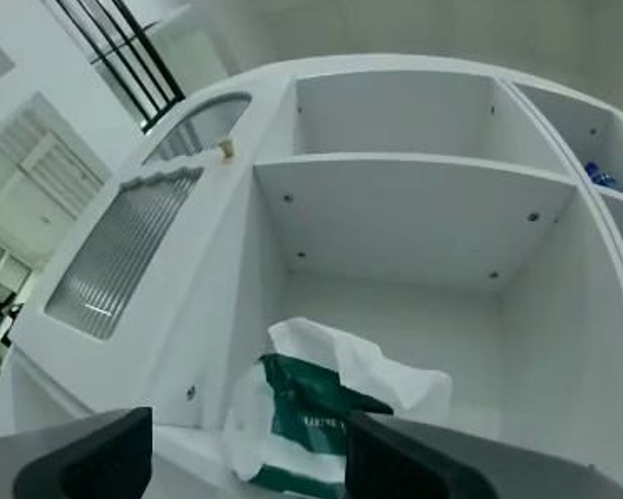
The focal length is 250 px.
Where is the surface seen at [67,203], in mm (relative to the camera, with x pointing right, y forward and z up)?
(-2349, 1789, 570)

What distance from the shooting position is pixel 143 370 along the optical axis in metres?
0.15

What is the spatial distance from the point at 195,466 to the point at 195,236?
0.650ft

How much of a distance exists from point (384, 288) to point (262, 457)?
37.9 centimetres

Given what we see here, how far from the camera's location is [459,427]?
29.5cm

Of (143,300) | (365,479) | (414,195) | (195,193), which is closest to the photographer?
(365,479)

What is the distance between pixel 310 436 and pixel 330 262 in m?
0.33

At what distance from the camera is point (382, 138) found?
0.56m

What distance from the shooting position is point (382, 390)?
5.87 inches

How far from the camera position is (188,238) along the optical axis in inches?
9.05

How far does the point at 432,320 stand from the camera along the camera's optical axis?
402 mm

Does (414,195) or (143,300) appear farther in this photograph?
(414,195)

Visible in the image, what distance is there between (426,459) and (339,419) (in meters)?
0.11

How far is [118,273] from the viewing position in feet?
0.73

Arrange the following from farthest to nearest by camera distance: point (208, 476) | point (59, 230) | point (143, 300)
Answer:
point (59, 230), point (143, 300), point (208, 476)

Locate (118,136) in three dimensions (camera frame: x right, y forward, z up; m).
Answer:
(-1.237, 1.344, 0.827)

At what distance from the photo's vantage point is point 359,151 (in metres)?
0.59

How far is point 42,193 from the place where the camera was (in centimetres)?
163.9

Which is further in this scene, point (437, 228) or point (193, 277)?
point (437, 228)

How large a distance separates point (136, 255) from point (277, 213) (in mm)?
203

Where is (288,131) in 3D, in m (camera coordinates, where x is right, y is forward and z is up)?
(-0.034, 0.449, 0.214)

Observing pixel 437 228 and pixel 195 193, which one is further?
pixel 437 228

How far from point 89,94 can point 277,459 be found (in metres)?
2.00
